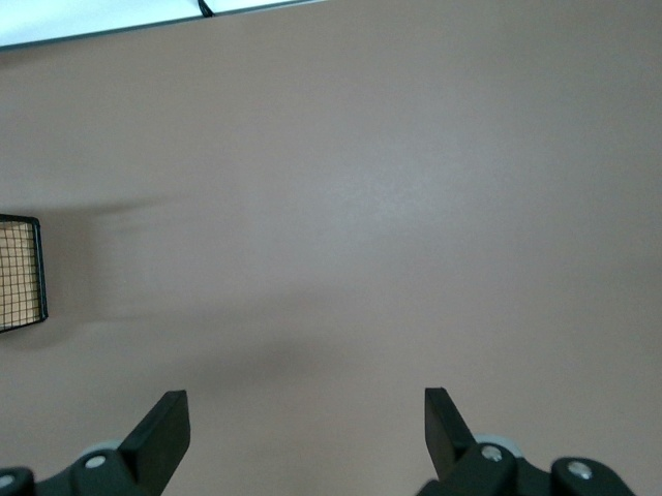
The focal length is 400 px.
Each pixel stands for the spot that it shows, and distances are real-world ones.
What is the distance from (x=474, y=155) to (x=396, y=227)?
16.0 cm

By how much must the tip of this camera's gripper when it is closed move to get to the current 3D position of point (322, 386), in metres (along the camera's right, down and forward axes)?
(-0.007, 0.150, 0.447)

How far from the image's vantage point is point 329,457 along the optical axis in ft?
2.015

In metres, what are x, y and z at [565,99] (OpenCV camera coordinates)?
(0.350, -0.227, 0.599)

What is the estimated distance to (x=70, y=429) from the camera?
611 mm

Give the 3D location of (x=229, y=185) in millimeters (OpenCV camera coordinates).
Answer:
(-157, -97, 603)

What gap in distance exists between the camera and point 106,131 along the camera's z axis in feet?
1.968

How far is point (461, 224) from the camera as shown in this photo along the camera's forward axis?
605mm

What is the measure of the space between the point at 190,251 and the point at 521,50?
585 millimetres

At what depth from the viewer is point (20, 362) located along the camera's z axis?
608 mm

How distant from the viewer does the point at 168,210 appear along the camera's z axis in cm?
60.3

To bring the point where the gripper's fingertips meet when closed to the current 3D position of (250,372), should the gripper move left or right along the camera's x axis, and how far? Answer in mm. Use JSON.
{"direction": "left", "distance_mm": 116}

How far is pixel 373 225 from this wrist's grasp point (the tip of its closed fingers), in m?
0.457

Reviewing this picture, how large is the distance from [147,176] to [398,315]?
435mm

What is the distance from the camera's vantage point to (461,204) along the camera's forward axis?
604 mm

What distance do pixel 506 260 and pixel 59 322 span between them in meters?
0.688

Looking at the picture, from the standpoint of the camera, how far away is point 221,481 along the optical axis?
0.614m

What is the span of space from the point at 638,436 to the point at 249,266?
2.150 ft

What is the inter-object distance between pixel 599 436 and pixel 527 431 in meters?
0.113

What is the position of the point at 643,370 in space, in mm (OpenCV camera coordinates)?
(479, 187, 612)

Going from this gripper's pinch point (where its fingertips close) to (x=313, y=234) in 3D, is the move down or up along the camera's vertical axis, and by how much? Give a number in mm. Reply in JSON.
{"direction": "up", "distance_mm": 83}

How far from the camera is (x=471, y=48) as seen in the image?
598 millimetres
